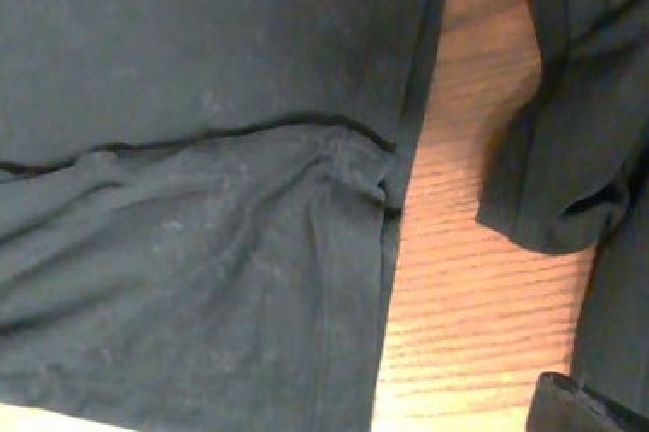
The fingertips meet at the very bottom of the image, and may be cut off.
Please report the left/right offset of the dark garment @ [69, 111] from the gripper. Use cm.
left by 9
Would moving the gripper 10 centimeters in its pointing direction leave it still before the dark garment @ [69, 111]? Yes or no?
yes
